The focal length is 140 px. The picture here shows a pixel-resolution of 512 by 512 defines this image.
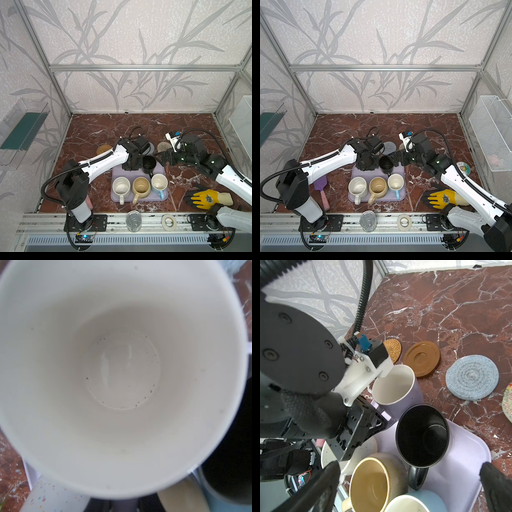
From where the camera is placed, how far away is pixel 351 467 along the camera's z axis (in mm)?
289

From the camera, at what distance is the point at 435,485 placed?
0.859ft

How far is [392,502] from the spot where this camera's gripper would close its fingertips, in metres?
0.15

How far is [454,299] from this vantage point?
40.7 centimetres

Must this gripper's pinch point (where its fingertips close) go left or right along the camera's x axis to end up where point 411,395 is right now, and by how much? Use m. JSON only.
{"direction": "right", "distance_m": 0.030}

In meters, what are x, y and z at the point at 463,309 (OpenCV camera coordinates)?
(0.220, -0.203, 0.375)

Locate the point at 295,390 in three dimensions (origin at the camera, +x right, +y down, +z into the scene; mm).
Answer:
(-48, 2, 86)

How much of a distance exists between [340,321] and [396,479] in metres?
0.68

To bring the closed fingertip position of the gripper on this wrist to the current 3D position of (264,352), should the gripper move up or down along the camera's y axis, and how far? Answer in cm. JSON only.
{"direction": "up", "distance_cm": 6.7}

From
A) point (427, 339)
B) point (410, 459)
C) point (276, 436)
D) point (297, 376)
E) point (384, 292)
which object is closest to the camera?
point (297, 376)

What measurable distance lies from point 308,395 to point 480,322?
0.41m

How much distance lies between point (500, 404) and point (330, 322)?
707mm

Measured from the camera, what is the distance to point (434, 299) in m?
0.46

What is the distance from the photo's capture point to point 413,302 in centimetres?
50.7

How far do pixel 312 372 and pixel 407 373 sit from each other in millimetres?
196

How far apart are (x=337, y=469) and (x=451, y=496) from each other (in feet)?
0.82

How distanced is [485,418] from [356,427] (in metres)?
0.24

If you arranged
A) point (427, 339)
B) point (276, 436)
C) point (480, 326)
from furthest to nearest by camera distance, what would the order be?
point (427, 339) > point (480, 326) > point (276, 436)

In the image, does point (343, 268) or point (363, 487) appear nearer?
point (363, 487)

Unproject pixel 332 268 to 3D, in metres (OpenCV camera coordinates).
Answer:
(-0.209, -0.446, 0.621)

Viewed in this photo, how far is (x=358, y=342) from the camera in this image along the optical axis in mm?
194

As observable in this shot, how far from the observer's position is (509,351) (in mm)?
270

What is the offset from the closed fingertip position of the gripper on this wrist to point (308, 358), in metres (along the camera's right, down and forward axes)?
(-0.061, -0.067, 0.005)

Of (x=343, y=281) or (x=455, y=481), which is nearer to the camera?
(x=455, y=481)

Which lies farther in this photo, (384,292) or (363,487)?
(384,292)

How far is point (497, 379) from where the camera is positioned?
259 mm

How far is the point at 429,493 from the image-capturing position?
9.00 inches
